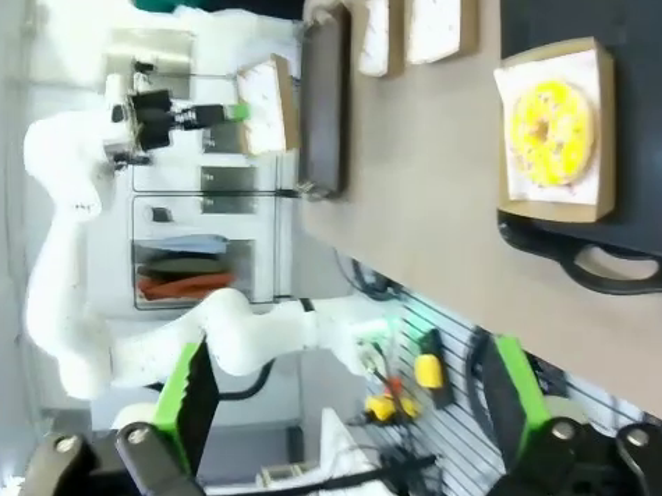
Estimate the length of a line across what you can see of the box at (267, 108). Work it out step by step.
Physical size ≈ 13.8 cm
Opposite edges: (263, 61), (271, 153)
Size in the image = √((271 - 263)² + (153 - 61)²) = 92 px
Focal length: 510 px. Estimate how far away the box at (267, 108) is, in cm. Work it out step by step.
Distance = focal length · physical size / size in the image = 510 · 13.8 / 92 = 76.5 cm
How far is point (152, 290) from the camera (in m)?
4.010
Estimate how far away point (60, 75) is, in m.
3.708
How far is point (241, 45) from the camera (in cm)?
424.0
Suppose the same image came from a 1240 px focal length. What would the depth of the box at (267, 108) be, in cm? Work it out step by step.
Distance = focal length · physical size / size in the image = 1240 · 13.8 / 92 = 186.0 cm
